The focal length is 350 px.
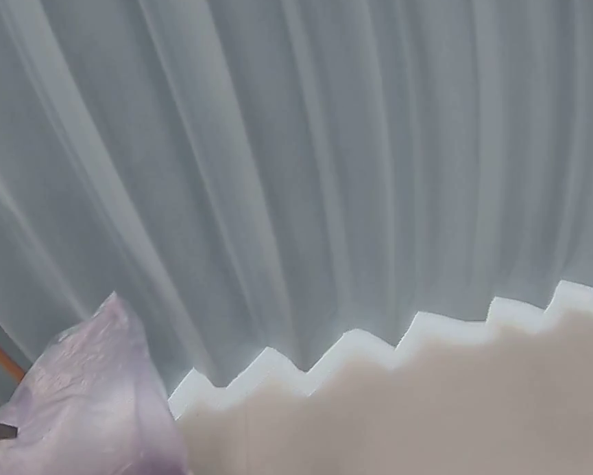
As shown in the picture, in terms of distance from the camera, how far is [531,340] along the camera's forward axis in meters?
0.703

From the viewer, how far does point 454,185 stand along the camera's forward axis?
0.636 metres

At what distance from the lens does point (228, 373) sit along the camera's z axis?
72.5 cm

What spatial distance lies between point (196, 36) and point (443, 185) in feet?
1.511

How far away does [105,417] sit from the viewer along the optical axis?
0.301 m

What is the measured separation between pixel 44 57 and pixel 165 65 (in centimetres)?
17.9

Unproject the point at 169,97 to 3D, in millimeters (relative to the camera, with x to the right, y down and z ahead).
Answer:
(-189, -228, 544)

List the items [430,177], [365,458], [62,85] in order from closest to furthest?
[62,85], [365,458], [430,177]

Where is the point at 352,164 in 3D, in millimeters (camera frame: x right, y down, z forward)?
(92, -123, 611)

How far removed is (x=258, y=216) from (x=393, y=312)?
33.8 centimetres

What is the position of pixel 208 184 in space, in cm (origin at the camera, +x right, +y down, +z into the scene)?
(-14.9, -9.5, 61.5)

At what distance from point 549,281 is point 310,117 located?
618 millimetres

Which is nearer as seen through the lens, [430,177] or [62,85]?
[62,85]

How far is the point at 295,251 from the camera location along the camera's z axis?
2.104 ft

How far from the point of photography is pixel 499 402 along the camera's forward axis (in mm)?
588

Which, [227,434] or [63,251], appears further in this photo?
[227,434]

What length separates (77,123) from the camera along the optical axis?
49.9 centimetres

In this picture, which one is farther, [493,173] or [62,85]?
[493,173]

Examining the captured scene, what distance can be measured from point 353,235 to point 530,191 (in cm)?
35.3

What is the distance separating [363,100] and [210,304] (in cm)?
44.8

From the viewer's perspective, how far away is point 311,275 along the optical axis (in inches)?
26.92

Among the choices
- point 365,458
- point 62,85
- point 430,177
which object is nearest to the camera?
point 62,85

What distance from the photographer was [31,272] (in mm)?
613
